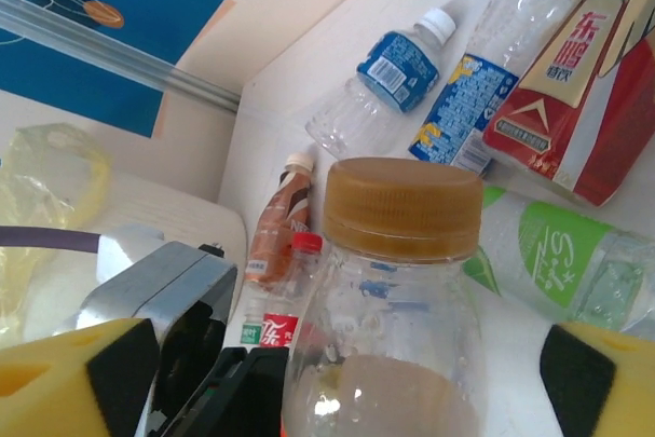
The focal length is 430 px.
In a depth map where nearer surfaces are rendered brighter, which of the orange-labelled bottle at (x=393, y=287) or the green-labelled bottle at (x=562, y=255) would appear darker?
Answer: The green-labelled bottle
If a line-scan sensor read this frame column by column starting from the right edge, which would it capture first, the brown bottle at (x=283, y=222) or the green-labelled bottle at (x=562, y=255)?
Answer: The green-labelled bottle
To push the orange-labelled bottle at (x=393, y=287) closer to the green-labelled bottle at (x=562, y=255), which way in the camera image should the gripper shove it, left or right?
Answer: Right
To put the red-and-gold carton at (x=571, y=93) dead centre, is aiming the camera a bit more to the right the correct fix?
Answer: Yes
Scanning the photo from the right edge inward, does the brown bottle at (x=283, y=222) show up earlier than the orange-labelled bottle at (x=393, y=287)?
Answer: No
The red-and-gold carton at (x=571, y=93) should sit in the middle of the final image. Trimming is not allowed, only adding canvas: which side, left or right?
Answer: Right
